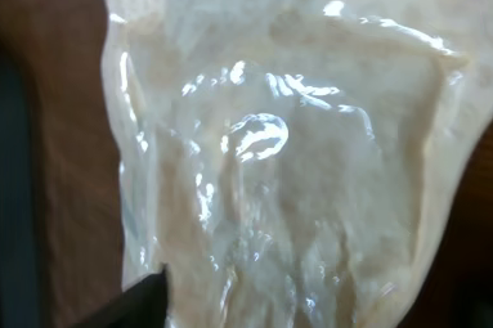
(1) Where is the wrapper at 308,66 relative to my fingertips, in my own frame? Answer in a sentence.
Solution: Head 0.000 m left, 0.050 m up and 0.011 m forward.
